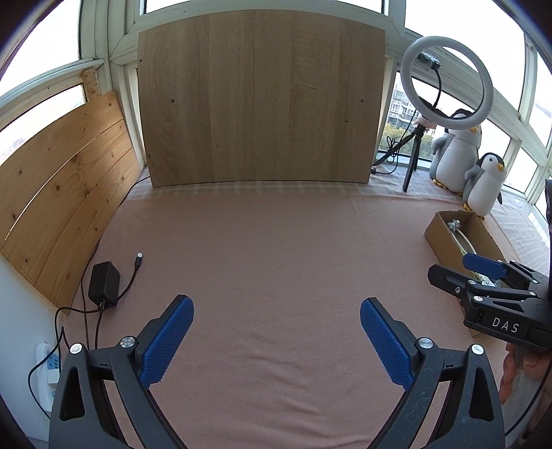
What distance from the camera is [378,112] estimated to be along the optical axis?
0.400 m

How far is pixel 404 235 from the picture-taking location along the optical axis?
0.397m

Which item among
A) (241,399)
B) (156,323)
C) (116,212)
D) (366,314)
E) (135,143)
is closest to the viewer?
(156,323)

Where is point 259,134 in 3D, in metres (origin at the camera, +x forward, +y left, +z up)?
(0.437, 0.037, 0.226)

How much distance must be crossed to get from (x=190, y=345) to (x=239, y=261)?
15.7cm

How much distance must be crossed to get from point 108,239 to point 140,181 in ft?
0.679

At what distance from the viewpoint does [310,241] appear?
380 mm

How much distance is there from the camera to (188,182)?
0.495 m

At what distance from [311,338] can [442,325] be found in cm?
23.9

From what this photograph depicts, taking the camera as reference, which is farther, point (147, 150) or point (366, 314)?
point (147, 150)

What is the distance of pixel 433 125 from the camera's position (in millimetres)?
407

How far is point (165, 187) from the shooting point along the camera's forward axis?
1.616 ft

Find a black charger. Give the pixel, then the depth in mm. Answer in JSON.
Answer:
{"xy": [103, 285], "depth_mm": 248}

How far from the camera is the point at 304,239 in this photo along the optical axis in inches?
15.12

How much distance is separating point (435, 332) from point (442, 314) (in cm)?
4.1

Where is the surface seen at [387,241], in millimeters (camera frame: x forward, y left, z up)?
(385, -222, -12)

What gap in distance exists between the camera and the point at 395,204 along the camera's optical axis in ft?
1.537

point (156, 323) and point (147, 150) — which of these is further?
point (147, 150)
